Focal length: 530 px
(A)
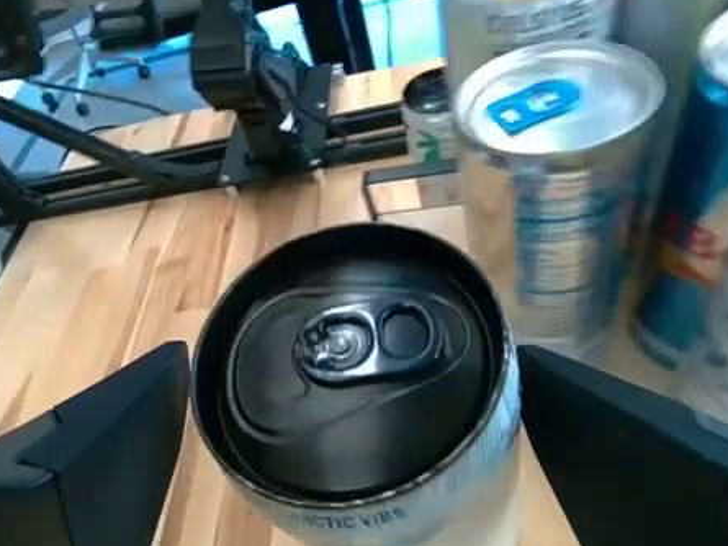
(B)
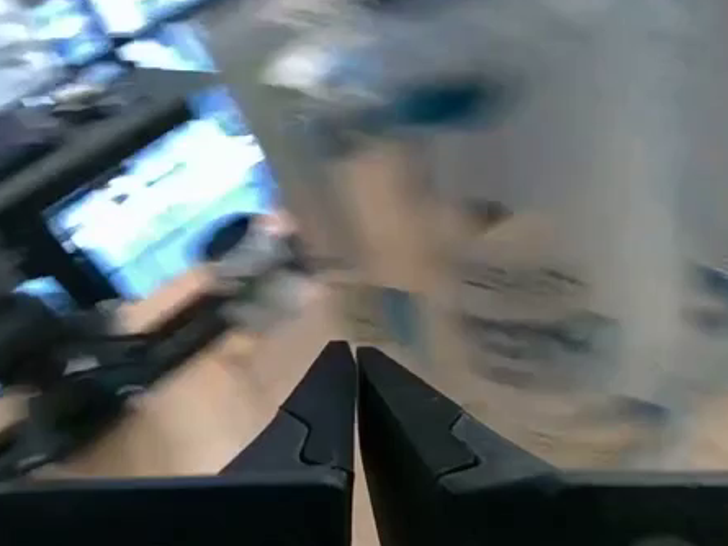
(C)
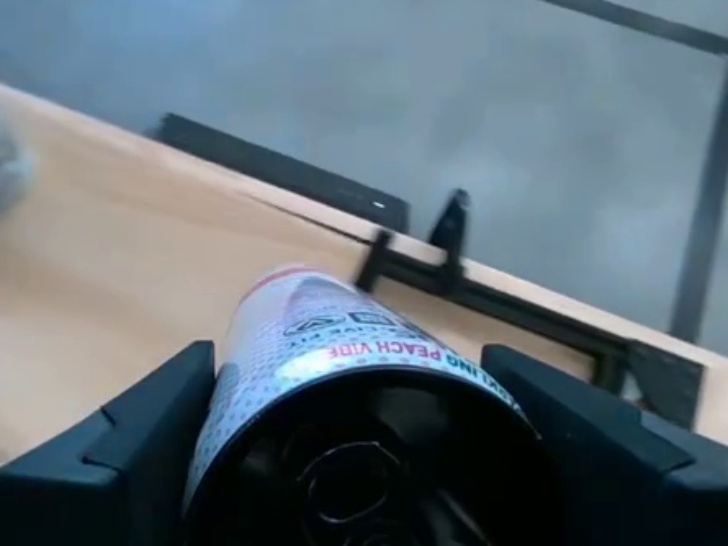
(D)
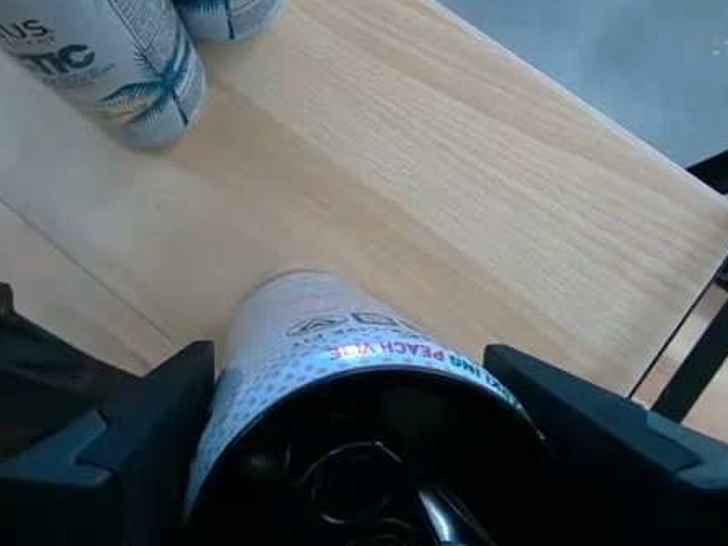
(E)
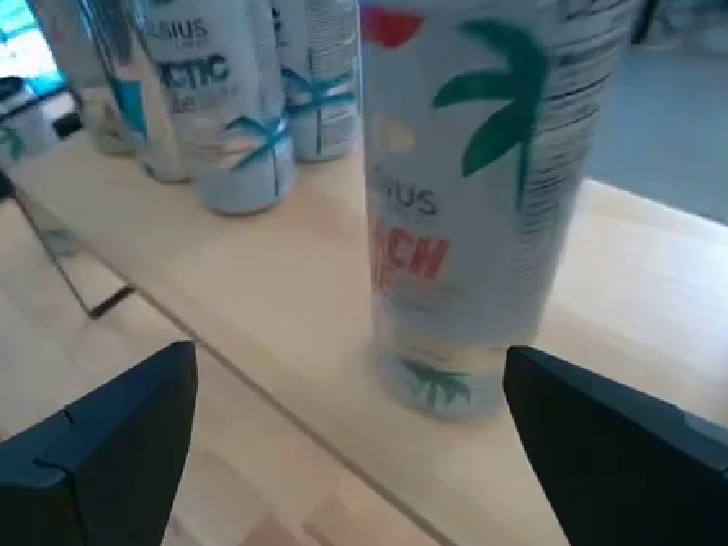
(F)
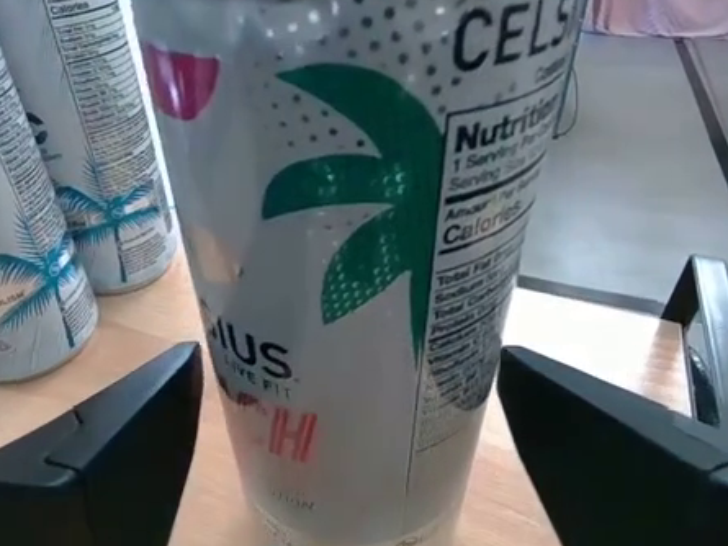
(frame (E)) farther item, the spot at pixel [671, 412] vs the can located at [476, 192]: can located at [476, 192]
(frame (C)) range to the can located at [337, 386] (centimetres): 7.2
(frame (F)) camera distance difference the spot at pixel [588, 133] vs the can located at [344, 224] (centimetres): 274.4
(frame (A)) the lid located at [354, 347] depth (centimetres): 9.3
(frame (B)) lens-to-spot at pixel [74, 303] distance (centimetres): 87.5
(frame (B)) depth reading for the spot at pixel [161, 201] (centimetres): 290.8
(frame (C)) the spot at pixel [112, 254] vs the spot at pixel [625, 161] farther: spot at pixel [625, 161]
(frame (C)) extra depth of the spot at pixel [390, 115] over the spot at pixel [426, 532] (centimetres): 142.2
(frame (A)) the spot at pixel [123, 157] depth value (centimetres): 60.3
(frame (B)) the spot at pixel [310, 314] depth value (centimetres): 28.5
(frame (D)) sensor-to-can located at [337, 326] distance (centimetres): 8.7
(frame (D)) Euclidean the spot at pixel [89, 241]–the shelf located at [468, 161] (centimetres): 17.5
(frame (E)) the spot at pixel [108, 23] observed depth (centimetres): 23.9
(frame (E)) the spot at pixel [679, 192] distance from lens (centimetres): 178.9
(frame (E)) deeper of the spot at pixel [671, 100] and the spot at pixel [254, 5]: spot at pixel [671, 100]
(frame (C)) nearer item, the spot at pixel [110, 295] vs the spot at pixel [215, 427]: spot at pixel [215, 427]
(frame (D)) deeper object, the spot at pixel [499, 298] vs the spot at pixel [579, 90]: spot at pixel [579, 90]
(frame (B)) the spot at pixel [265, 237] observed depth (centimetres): 36.0
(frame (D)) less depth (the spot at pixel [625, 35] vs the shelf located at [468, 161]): shelf located at [468, 161]
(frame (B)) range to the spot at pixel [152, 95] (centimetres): 87.7
